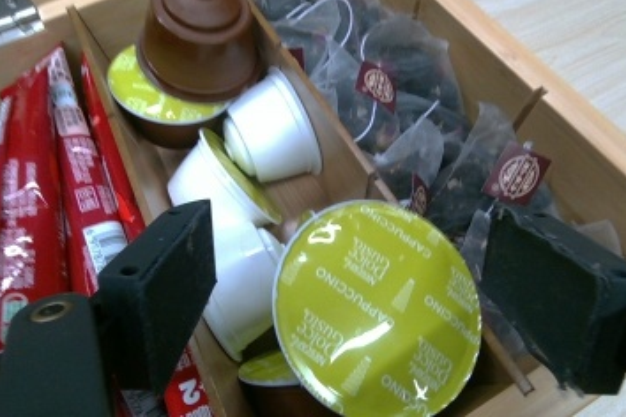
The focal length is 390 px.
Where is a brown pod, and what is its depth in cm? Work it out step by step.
Pixel: (198, 57)
Endpoints: (138, 47), (255, 47)
Span in the image = 255 − 138 = 117 px
Actual span ≈ 4.8 cm
Depth = focal length × actual span / span in the image = 390 × 4.8 / 117 = 16.0 cm
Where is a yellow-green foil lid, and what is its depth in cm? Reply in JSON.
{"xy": [377, 308], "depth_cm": 9.2}
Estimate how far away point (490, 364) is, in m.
0.101
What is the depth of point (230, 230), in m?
0.143
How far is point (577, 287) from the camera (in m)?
0.065
